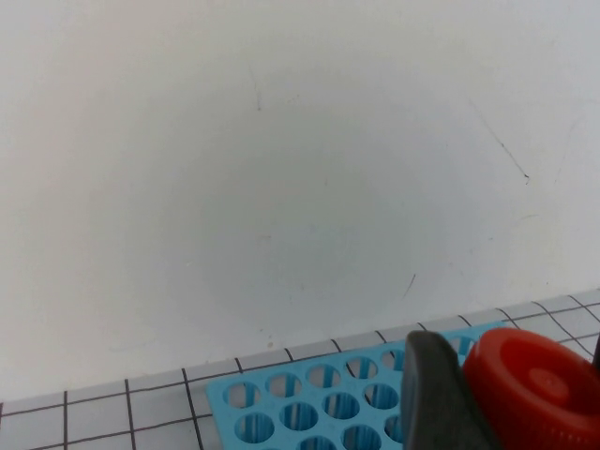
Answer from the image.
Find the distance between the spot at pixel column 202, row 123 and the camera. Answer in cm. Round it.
42 centimetres

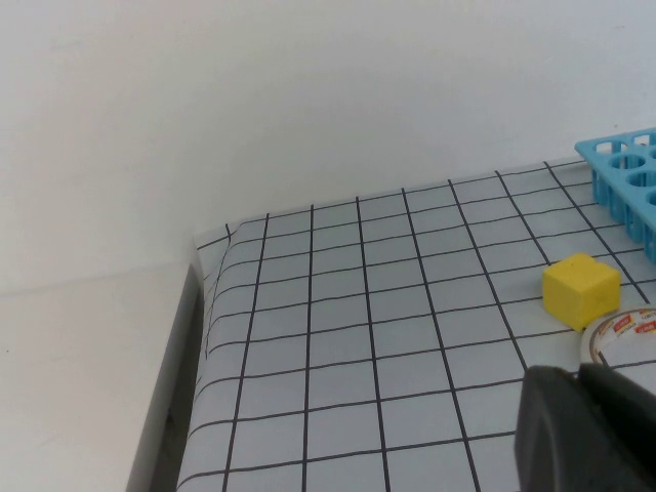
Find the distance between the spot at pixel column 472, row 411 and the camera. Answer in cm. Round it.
39 centimetres

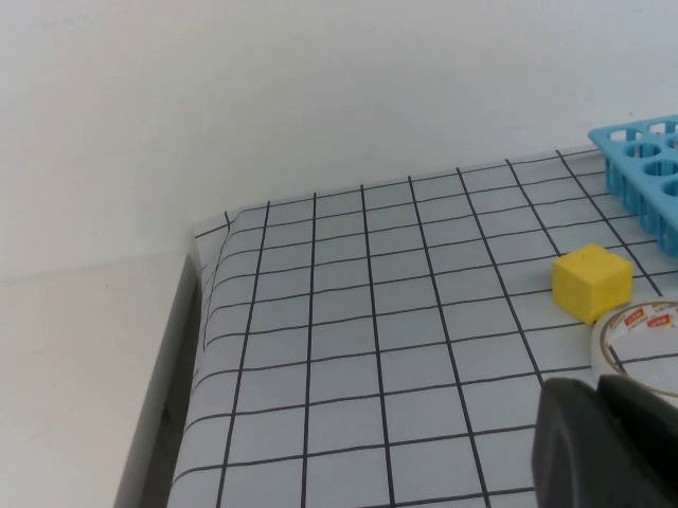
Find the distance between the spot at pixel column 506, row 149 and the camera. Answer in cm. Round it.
66 centimetres

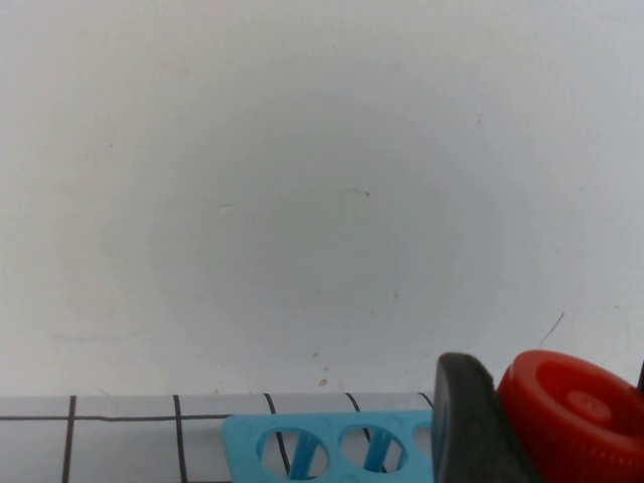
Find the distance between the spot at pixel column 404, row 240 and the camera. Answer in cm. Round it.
32 centimetres

